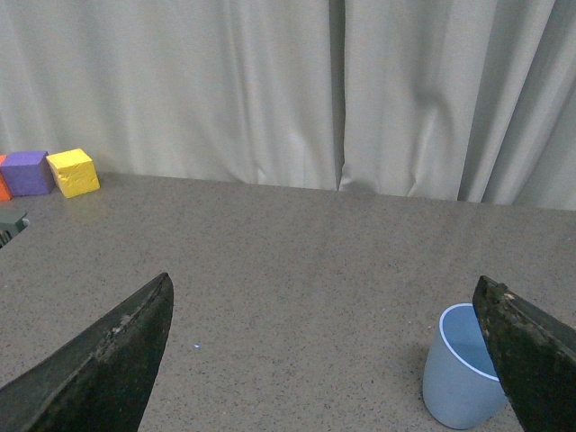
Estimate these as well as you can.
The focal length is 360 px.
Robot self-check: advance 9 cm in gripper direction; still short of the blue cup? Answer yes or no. yes
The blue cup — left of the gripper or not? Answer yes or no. no
